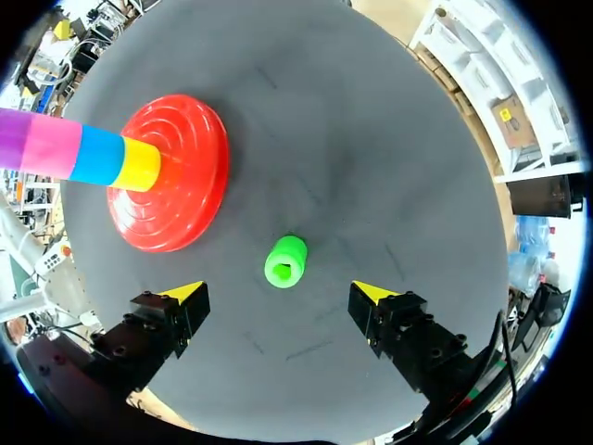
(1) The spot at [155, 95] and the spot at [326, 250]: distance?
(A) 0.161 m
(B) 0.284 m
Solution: (B)
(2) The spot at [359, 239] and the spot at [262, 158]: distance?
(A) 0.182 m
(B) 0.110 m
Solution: (B)
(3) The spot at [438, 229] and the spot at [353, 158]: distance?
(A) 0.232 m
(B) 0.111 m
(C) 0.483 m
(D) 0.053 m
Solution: (B)
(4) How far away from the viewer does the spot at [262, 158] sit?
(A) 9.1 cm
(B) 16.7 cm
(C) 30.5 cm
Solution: (B)
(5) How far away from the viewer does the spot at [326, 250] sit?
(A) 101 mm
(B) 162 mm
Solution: (B)
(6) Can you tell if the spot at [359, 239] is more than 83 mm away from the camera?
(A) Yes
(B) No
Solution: (A)
